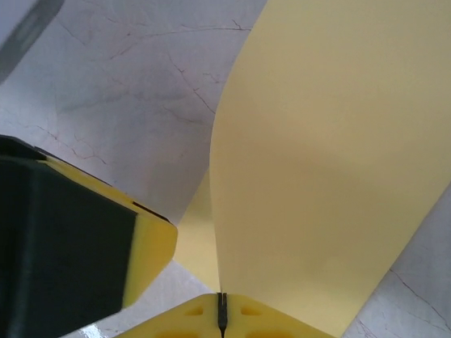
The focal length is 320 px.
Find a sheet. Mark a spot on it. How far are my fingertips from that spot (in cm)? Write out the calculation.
Where the fingertips would meet: pixel (223, 312), depth ≈ 9.3 cm
Sheet: pixel (327, 159), depth ≈ 14.4 cm
Ahead = object depth - fingertip depth = 14.4 - 9.3 = 5.1 cm
Right of the fingertips ≈ 4.8 cm
Down from the fingertips ≈ -5.0 cm
Straight-line distance = √(ahead² + right² + down²) = √(5.1² + 4.8² + (-5.0)²) = 8.6 cm
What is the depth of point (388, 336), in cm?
13.4
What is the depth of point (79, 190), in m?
0.10
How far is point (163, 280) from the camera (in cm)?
18.4
